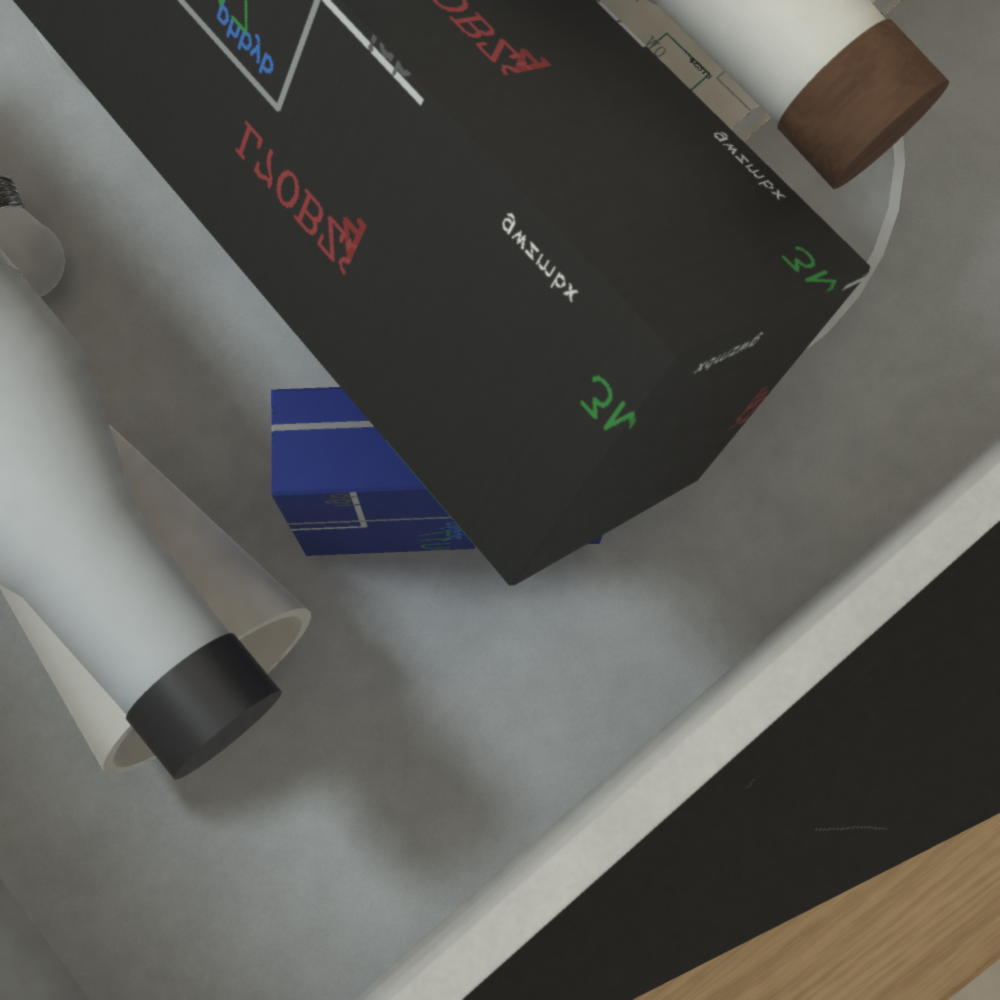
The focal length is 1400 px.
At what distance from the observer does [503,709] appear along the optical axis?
394mm

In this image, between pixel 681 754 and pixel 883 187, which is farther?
pixel 883 187

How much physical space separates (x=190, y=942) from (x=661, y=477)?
186 mm

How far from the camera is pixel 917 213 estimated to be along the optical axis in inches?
17.10

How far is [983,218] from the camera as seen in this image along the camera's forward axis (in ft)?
1.43

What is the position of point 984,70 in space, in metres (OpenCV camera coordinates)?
(0.155, -0.137, 0.447)

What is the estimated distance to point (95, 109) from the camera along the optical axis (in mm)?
440

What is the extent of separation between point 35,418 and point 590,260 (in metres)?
0.13

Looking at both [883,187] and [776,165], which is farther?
[776,165]

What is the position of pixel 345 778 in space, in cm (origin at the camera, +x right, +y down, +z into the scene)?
(-4.3, 7.7, 38.9)

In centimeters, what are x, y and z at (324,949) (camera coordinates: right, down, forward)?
(-4.7, 12.1, 37.8)

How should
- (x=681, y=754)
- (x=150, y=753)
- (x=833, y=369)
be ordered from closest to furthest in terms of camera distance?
(x=681, y=754) < (x=150, y=753) < (x=833, y=369)

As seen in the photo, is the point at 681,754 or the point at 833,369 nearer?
the point at 681,754

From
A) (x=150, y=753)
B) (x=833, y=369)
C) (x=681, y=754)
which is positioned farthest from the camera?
(x=833, y=369)

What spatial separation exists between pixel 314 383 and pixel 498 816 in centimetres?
13.8

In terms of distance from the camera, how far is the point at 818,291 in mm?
274

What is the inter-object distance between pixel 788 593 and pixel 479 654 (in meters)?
0.09

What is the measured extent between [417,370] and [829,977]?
211mm

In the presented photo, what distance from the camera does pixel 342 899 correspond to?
381mm

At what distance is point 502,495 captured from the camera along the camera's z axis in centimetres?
28.5

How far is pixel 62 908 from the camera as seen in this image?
37.9 centimetres

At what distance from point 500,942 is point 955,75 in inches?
14.35

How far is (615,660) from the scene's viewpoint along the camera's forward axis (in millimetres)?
398
